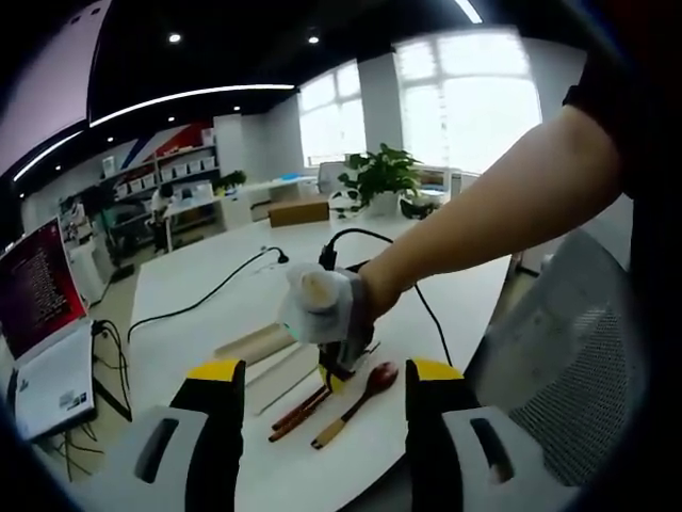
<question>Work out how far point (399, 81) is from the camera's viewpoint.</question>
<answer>1.98 m</answer>
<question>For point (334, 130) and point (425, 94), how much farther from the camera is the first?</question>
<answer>1.41 m</answer>
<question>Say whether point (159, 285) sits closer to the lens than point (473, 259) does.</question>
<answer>nope</answer>
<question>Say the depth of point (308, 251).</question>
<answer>0.77 m</answer>
